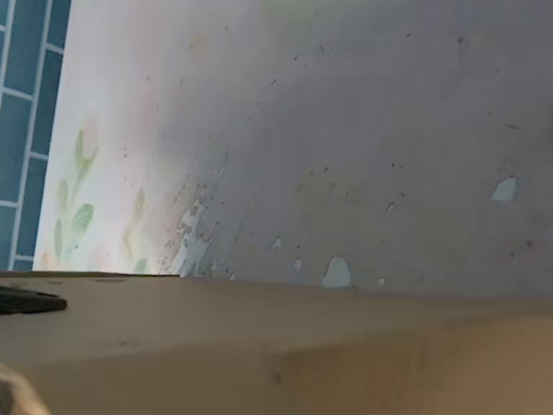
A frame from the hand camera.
Operator: Between point (524, 142) and point (458, 402), what's closest to the camera?
Robot: point (458, 402)
Operator: Range to point (355, 174), in mm? Digits only.
Robot: 313
Operator: closest to cam between point (173, 132) and point (384, 287)?
Robot: point (384, 287)
Operator: Has point (518, 101) got more than 100 mm of space between it and the camera? Reply YES or NO.
Robot: YES.
Operator: Estimate the camera's range to point (384, 143). (in mm) Digits only.
Robot: 302
Operator: Estimate the real-world distance between point (384, 287) and point (518, 101). (in mm) Digits only.
Robot: 100
Operator: How far is point (173, 132) located from point (355, 174), in mm? Digits only.
Robot: 203
